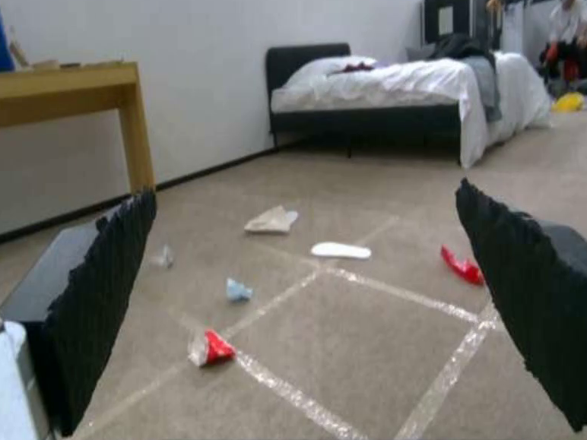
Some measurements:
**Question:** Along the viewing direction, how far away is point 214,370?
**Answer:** It's roughly 106 cm from the lens.

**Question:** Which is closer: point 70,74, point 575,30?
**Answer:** It's point 70,74.

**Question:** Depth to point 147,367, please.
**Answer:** Point 147,367 sits about 110 cm away.

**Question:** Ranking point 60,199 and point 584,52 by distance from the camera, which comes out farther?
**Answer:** Point 584,52 is further.

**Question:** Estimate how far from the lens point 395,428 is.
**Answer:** It's 83 cm away.

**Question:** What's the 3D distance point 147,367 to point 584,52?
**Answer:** Estimated: 653 cm.

